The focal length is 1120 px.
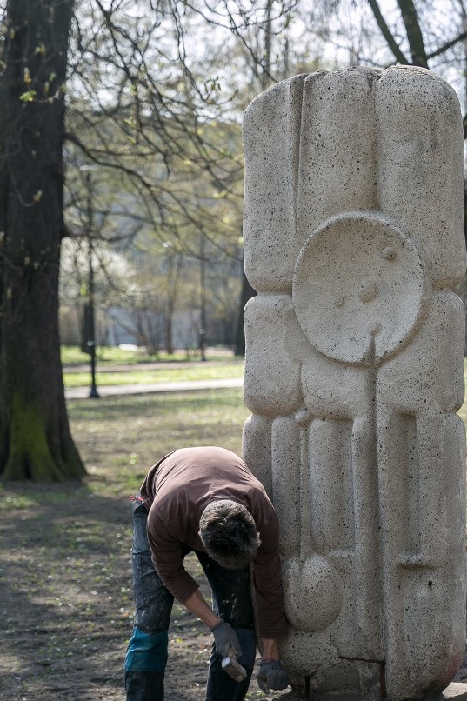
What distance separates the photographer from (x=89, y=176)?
683 inches

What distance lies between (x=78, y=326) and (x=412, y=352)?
59793mm

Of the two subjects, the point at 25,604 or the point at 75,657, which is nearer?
the point at 75,657

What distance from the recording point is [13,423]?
13.5 metres

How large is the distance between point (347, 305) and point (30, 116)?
8923 millimetres

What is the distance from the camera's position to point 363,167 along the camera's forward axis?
15.8 ft

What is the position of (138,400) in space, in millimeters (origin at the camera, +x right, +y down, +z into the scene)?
(-2249, 1189, 26707)

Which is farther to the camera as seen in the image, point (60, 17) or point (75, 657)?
point (60, 17)

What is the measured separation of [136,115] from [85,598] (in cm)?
489

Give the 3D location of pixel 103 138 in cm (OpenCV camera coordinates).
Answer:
(-172, -282, 1502)

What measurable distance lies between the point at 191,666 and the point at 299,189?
2917 mm

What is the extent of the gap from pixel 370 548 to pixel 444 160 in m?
1.67

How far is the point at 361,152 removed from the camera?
15.8 ft

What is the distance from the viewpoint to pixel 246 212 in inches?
205

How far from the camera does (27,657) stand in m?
6.57

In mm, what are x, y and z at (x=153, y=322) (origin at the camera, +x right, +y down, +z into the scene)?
(-5189, -1837, 73026)

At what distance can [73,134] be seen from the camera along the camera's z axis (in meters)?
14.0

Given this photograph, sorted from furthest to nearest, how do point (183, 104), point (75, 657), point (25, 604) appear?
point (183, 104) → point (25, 604) → point (75, 657)

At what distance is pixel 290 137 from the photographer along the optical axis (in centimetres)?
500

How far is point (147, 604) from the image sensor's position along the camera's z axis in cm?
481

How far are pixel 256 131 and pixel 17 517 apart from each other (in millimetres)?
7190

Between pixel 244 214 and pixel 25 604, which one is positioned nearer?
pixel 244 214

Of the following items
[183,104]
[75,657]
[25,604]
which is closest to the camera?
[75,657]
